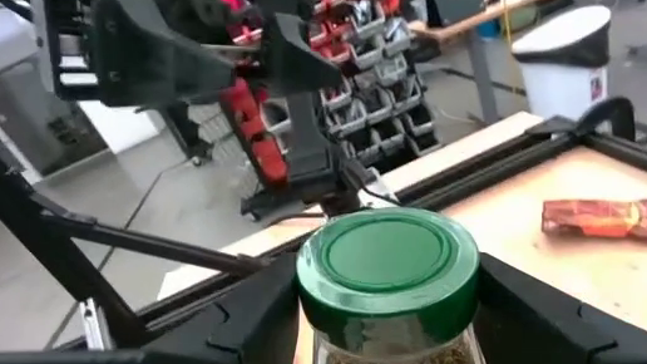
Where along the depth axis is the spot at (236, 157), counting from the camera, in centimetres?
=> Roughly 268.7 centimetres
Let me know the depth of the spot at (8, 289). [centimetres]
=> Roughly 339.8 centimetres
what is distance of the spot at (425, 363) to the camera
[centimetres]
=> Roughly 8.4 centimetres
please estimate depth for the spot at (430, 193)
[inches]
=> Roughly 23.9 inches
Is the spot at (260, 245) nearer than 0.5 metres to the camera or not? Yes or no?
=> No
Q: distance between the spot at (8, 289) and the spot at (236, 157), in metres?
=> Roughly 2.390 metres
